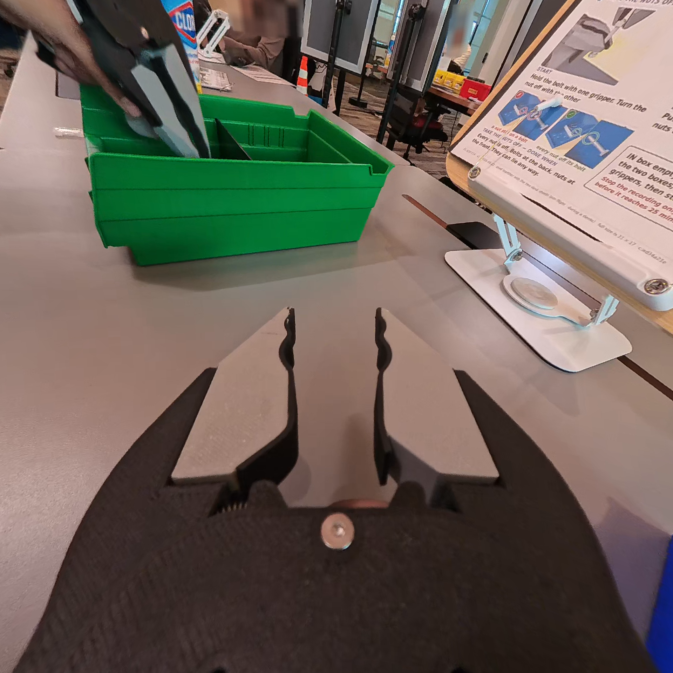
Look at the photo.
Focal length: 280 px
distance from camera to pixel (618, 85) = 24.7 cm
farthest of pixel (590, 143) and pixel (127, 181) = pixel (590, 143)
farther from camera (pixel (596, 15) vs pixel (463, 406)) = pixel (596, 15)
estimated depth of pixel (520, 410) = 25.6 cm
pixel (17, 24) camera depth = 23.6 cm
